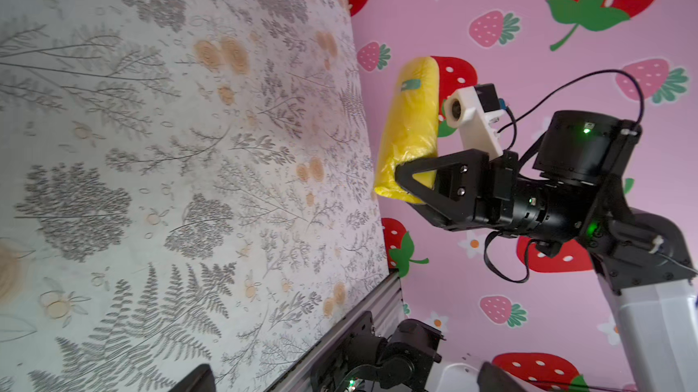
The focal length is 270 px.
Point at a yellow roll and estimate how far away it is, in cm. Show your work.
Position in the image: (409, 137)
Endpoints: (386, 124), (437, 132)
Size in the image = √((437 - 386)² + (132 - 124)²) = 52 px
Actual size ≈ 5.0 cm
Depth = focal length · actual size / size in the image = 270 · 5.0 / 52 = 26.0 cm
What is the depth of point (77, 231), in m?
0.19
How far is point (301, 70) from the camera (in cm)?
44.3
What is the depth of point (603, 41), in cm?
49.3
